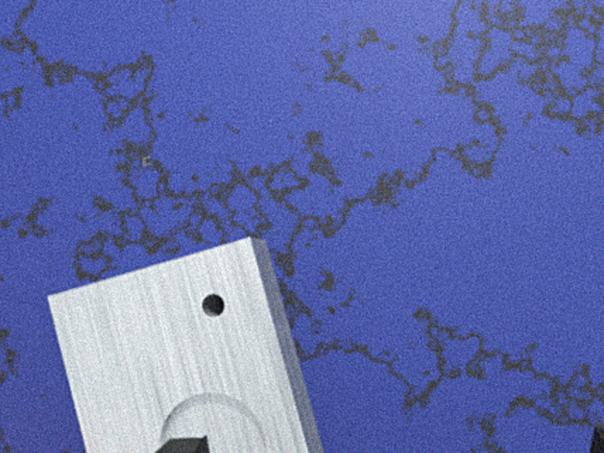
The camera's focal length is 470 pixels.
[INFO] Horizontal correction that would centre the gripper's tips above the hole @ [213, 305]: 6.1 cm
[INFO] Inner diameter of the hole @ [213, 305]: 0.7 cm
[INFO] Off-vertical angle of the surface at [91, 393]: 90 deg
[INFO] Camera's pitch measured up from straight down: 11 deg
